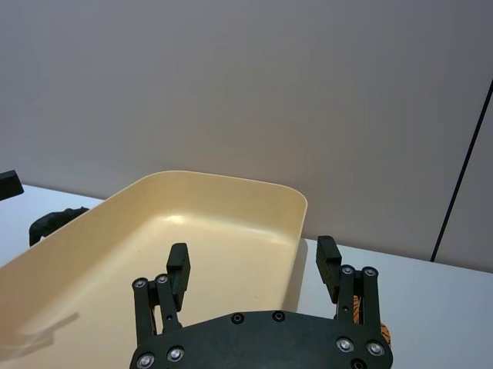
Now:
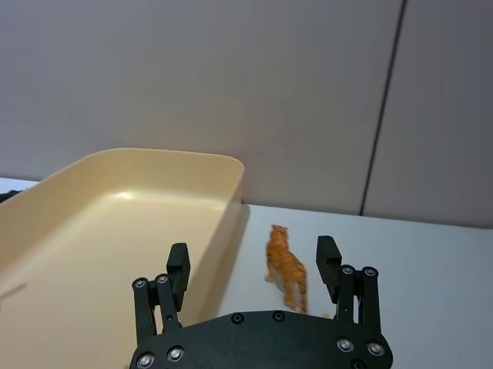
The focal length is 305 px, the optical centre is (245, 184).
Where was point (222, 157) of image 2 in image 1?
[281, 187]
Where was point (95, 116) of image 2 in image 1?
[152, 136]
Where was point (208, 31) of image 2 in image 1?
[280, 55]
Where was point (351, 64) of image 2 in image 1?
[441, 96]
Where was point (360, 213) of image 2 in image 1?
[432, 259]
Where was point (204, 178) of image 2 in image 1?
[259, 208]
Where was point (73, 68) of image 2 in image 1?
[136, 89]
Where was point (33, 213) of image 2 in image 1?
[88, 236]
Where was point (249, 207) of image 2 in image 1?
[307, 241]
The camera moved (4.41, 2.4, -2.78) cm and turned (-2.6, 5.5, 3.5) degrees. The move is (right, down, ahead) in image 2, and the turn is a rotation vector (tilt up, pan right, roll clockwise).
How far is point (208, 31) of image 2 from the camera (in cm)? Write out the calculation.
In image 1: (280, 55)
Lens distortion: small
Without the rotation = (280, 55) rotated by (2.6, -5.5, -3.5) degrees = (243, 38)
Parallax in x = 243 - 208 = 35 px
Pixels from centre = 243 - 245 = -2 px
Depth = (focal length × move right - pixels from centre × move ahead) / parallax = (305 × 4.41 - (-2) × (-2.78)) / 35 = (1345.05 - 5.56) / 35 = 1339.49 / 35 = 38.3 cm
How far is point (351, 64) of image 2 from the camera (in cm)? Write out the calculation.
In image 1: (441, 96)
Lens distortion: small
Without the rotation = (441, 96) rotated by (2.6, -5.5, -3.5) degrees = (399, 75)
Parallax in x = 399 - 351 = 48 px
Pixels from centre = 399 - 245 = 154 px
Depth = (focal length × move right - pixels from centre × move ahead) / parallax = (305 × 4.41 - 154 × (-2.78)) / 48 = (1345.05 - (-428.12)) / 48 = 1773.17 / 48 = 36.9 cm
